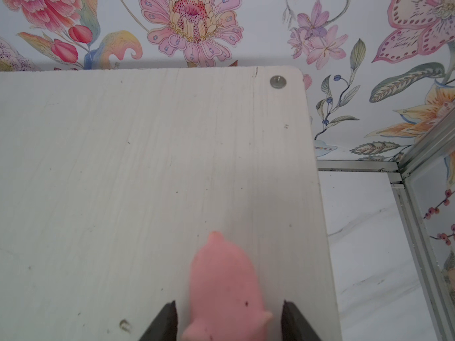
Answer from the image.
To approach the flowery wallpaper at (190, 30) from the side facing the little metal screw at (278, 81), do I come in from the left or right, in the camera view?
A: left
B: right
B

If this photo were mirrored horizontally, on which side of the gripper would the flowery wallpaper at (190, 30) appear, left or right?
A: left
B: right
B

